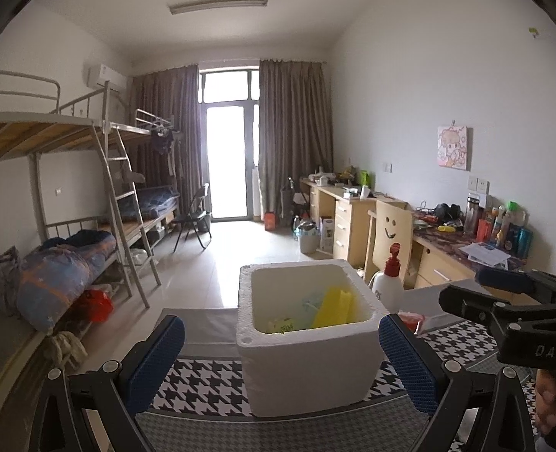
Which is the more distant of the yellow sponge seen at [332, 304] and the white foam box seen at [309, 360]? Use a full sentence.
Comparing how far the yellow sponge seen at [332, 304] and the white foam box seen at [309, 360] are from the camera, the farther is the yellow sponge.
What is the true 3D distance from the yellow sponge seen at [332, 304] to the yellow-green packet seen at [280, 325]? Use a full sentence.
The estimated distance from the yellow-green packet seen at [280, 325] to the yellow sponge seen at [332, 304] is 8.2 cm.
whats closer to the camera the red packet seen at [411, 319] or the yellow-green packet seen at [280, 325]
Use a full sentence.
Of the yellow-green packet seen at [280, 325] and the red packet seen at [411, 319], the one nearer the lens is the yellow-green packet.
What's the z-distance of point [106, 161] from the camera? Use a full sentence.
In camera coordinates, point [106, 161] has a depth of 129.9 cm.
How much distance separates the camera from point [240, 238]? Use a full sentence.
Along the camera's viewing axis, point [240, 238] is 314.2 cm out.
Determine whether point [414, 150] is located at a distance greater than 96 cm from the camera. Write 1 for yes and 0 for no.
1
